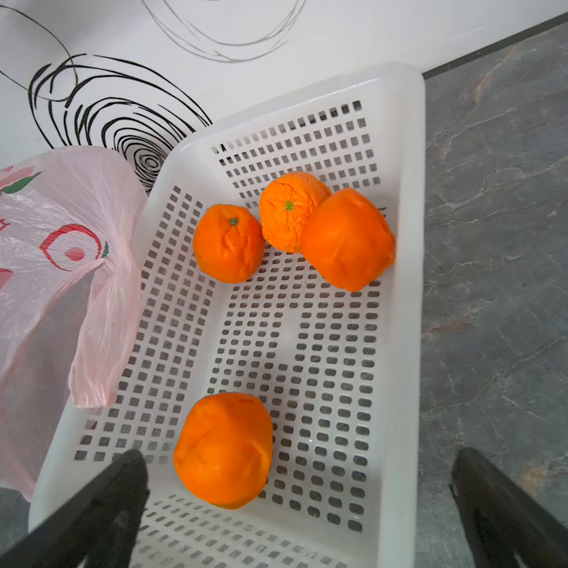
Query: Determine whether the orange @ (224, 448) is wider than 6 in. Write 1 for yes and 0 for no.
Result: 0
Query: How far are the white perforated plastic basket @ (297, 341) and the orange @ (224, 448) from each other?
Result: About 4.4 in.
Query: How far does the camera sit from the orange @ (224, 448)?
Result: The depth is 8.6 in.
